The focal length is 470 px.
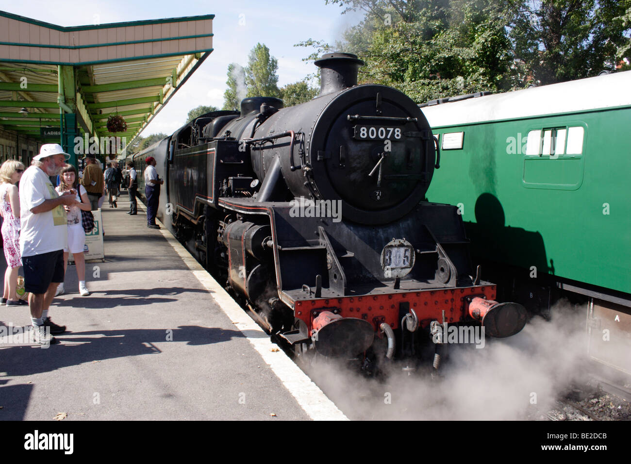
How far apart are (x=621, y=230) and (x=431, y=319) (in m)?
2.18

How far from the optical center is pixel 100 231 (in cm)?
763

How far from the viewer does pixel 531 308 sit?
5.95m

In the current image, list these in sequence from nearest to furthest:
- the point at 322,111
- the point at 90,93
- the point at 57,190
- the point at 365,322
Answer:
the point at 365,322 < the point at 322,111 < the point at 57,190 < the point at 90,93

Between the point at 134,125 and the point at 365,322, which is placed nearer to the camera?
the point at 365,322

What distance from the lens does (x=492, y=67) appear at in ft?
45.9

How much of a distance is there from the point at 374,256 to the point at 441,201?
3.12m

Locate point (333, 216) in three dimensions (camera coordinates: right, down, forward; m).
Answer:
(0.18, -0.15, 4.56)

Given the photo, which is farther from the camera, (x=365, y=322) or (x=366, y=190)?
(x=366, y=190)

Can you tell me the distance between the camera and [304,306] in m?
3.84

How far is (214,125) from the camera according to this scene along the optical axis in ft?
25.8

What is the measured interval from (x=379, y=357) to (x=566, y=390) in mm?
2197

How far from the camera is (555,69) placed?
626 inches

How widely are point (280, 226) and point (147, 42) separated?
23.2 feet

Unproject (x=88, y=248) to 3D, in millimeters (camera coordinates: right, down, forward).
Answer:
(-3655, 261, 7516)

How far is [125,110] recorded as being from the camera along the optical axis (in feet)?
63.8

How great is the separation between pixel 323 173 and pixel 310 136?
1.20 ft

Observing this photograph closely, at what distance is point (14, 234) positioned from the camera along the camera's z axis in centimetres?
505

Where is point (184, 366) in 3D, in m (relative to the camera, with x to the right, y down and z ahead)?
(-1.06, 1.10, 3.80)

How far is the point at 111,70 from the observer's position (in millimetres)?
11875

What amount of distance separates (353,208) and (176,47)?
7.06 m
